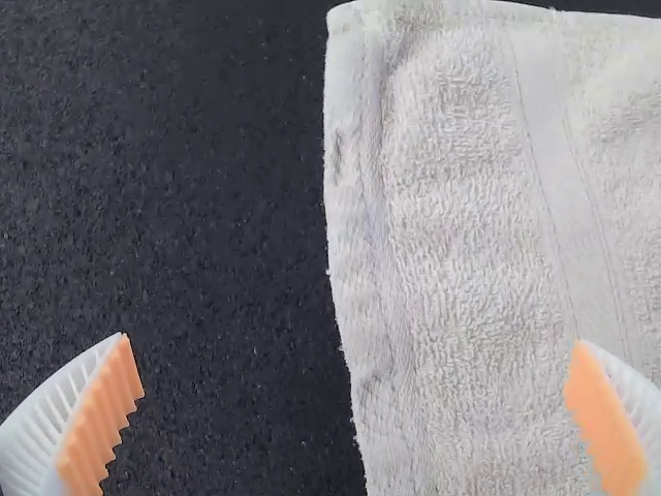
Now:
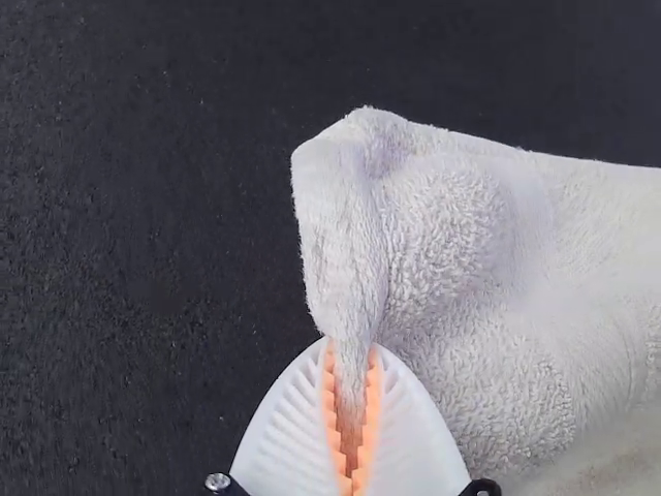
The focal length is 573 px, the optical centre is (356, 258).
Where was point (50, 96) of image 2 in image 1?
[134, 68]
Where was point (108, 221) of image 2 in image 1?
[191, 203]
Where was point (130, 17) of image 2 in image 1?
out of view
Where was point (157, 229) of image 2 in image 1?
[246, 216]
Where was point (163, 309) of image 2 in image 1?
[245, 305]
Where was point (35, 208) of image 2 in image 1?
[109, 184]
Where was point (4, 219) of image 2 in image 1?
[72, 194]
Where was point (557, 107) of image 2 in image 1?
out of view
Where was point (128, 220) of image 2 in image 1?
[214, 203]
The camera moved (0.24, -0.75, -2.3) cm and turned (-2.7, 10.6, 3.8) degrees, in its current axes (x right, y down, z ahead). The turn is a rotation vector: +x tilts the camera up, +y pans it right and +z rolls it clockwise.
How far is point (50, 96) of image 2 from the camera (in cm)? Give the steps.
In image 1: (134, 68)
Lens distortion: too large to triangulate
Estimated depth ≈ 18.9 cm
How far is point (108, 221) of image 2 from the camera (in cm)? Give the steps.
In image 1: (191, 203)
Lens distortion: too large to triangulate
Estimated depth ≈ 18.1 cm
